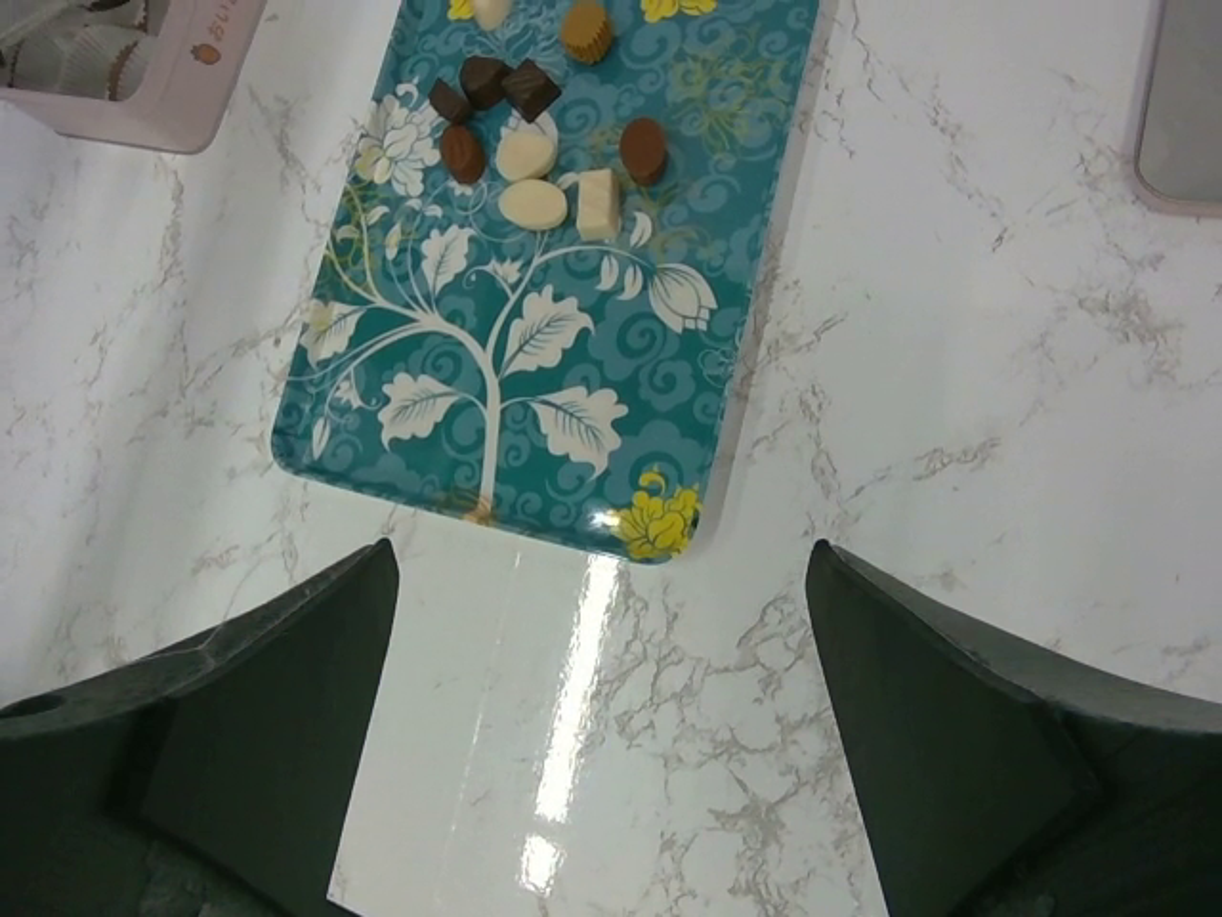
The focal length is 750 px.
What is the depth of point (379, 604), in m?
0.14
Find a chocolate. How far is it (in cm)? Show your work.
Position in the image: (531, 90)
Opposite edges: (511, 73), (546, 108)
Size in the image = sqrt((546 - 511)**2 + (108 - 73)**2) = 49 px
Physical size ~ 2.8 cm
Depth = focal length * physical size / size in the image = 750 * 2.8 / 49 = 42.9 cm
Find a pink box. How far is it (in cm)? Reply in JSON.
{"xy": [176, 109], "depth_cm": 50.3}
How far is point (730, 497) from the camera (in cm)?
36.8
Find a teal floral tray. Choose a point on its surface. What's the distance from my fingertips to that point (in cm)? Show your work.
Where the fingertips would meet: pixel (597, 565), depth ~ 14.9 cm
Teal floral tray: pixel (493, 373), depth ~ 41.8 cm
Ahead = object depth - fingertip depth = 41.8 - 14.9 = 26.9 cm
Right of the fingertips ~ -6.2 cm
Down from the fingertips ~ -6.9 cm
Total distance = sqrt(ahead**2 + right**2 + down**2) = sqrt(26.9**2 + (-6.2)**2 + (-6.9)**2) = 28.5 cm
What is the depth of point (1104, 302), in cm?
33.0
